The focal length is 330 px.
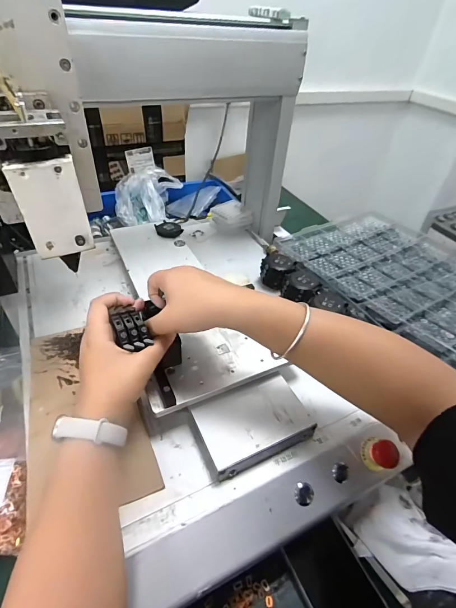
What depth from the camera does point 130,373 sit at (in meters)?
0.311

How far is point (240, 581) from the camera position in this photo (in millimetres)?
396

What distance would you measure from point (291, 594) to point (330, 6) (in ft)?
6.359

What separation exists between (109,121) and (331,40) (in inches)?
48.26

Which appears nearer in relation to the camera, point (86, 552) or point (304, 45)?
point (86, 552)

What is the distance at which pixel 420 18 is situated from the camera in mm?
1239

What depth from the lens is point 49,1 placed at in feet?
0.947

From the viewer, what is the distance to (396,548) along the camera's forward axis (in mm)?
429

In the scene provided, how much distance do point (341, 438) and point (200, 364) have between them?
0.603 feet

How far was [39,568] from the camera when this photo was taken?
234mm

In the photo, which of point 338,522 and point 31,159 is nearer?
point 31,159

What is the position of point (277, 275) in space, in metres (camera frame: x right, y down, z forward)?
(0.082, -0.047, 0.549)

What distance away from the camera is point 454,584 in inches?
15.83

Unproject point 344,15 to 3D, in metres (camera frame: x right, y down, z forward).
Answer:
(0.492, -1.217, 1.400)

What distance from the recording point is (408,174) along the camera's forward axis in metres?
1.492

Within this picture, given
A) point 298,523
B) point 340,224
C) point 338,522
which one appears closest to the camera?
point 298,523

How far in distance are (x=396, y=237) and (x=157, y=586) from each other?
2.405ft

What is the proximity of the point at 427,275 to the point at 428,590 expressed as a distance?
475 millimetres

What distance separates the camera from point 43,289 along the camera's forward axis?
543mm

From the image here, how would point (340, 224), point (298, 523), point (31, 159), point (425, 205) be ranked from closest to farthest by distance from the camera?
point (31, 159), point (298, 523), point (340, 224), point (425, 205)

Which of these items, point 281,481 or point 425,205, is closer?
point 281,481

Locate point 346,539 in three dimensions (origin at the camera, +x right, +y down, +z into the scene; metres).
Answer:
(0.152, 0.303, 0.427)

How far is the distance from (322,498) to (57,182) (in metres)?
0.410
